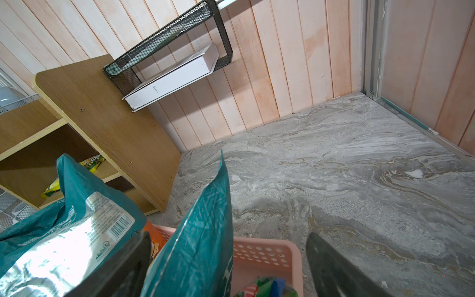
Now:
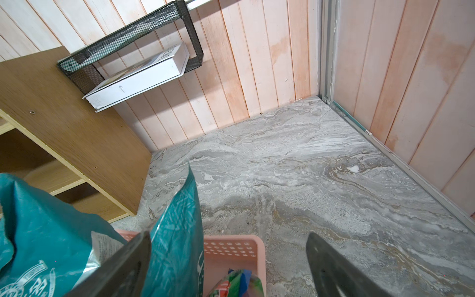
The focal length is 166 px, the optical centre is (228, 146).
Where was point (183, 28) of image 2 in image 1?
[213, 28]
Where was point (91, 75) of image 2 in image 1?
[131, 79]
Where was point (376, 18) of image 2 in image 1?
out of view
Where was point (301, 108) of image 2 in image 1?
[341, 105]
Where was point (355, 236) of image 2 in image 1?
[422, 257]
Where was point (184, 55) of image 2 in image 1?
[214, 55]
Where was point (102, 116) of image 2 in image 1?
[138, 116]
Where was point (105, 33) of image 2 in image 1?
[142, 39]
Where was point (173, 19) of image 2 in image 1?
[204, 19]
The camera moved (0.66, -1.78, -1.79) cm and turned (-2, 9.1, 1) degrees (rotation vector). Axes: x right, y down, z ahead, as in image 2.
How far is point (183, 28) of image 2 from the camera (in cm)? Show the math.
In image 1: (213, 28)
Lens distortion: small, but non-square pixels can throw off triangulation
Estimated depth ≈ 48.7 cm
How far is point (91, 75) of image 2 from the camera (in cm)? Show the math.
In image 1: (131, 79)
Lens distortion: small, but non-square pixels can throw off triangulation
Estimated depth ≈ 47.9 cm
